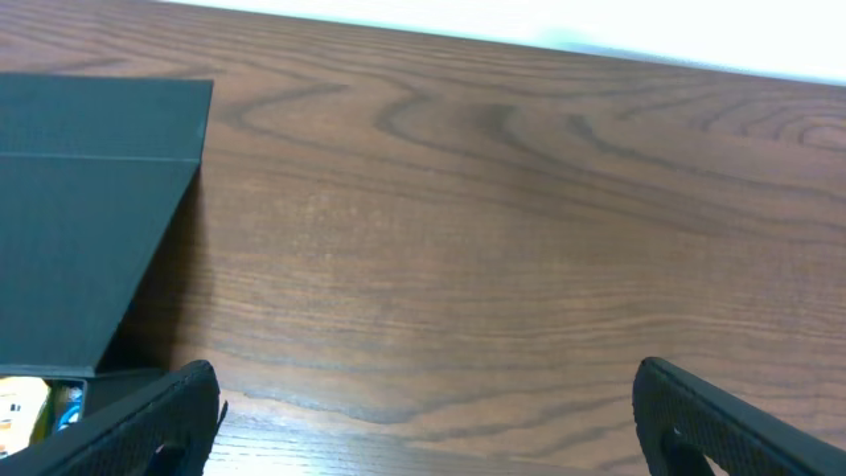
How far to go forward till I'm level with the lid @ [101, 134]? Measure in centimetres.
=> That'd be 29.4 cm.
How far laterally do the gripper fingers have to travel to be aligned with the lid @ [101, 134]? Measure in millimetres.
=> Roughly 275 mm left for the lid @ [101, 134].
